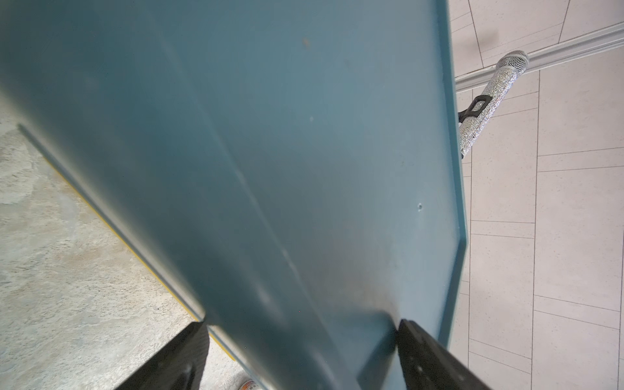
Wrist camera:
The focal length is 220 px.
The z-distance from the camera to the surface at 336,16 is 0.060 m.
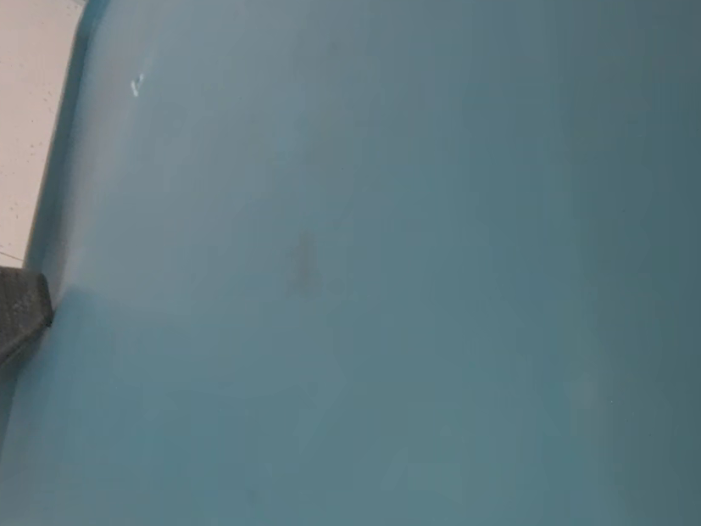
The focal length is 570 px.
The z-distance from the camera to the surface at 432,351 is 0.043 m.
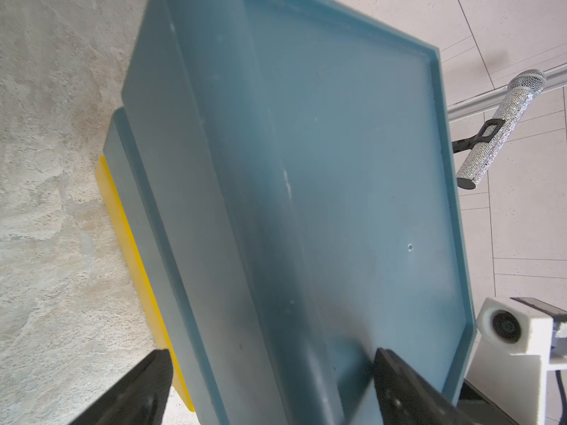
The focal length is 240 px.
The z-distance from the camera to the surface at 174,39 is 0.060 m.
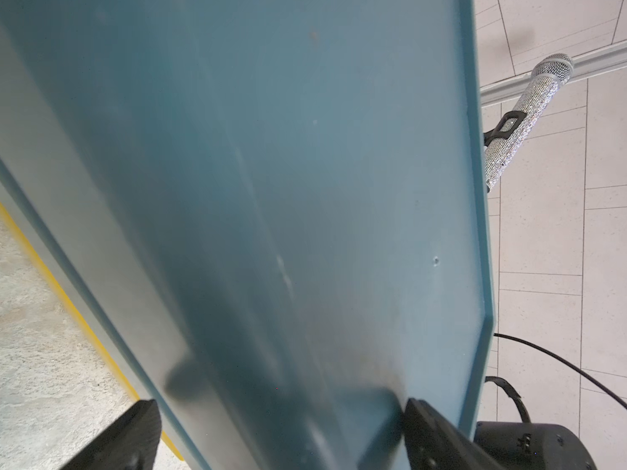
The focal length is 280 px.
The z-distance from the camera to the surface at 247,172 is 0.049 m.
